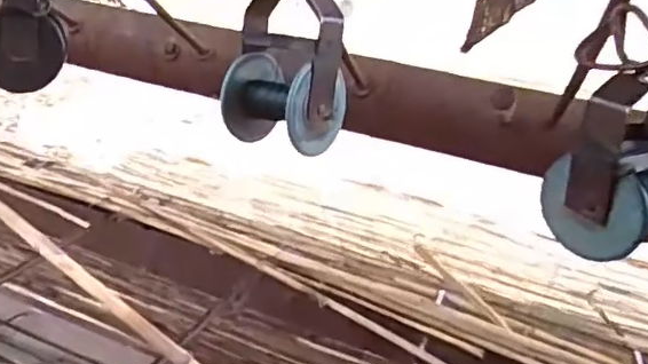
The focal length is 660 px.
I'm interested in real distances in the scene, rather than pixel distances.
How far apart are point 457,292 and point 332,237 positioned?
1.676 metres

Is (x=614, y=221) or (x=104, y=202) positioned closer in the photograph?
(x=614, y=221)

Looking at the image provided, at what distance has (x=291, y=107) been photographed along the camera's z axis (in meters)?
0.292

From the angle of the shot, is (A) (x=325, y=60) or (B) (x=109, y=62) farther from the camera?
(B) (x=109, y=62)

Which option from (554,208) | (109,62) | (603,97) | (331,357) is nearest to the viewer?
(603,97)

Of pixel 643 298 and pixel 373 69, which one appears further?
pixel 643 298

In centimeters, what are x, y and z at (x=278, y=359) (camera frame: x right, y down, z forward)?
(-6.1, 22.8, 86.8)

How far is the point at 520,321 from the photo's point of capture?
618 mm

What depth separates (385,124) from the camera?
552 mm

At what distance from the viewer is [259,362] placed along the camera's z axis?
879 millimetres

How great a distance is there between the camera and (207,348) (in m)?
0.908

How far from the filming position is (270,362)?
87.2 centimetres

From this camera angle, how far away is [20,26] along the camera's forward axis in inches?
13.25

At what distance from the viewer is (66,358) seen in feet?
2.168

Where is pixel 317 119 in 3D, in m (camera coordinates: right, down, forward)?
(-0.004, -0.029, 0.307)

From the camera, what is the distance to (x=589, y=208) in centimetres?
29.4

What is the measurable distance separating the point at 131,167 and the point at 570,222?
2.566 m

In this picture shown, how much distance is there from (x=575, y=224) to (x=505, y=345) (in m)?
0.254

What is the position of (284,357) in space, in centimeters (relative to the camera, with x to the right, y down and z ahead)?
(-5.4, 22.3, 86.4)

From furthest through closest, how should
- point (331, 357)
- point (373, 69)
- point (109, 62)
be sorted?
1. point (331, 357)
2. point (109, 62)
3. point (373, 69)

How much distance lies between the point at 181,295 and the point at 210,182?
1769 mm

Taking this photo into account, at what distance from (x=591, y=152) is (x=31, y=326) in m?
0.590

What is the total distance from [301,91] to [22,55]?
16.5 centimetres
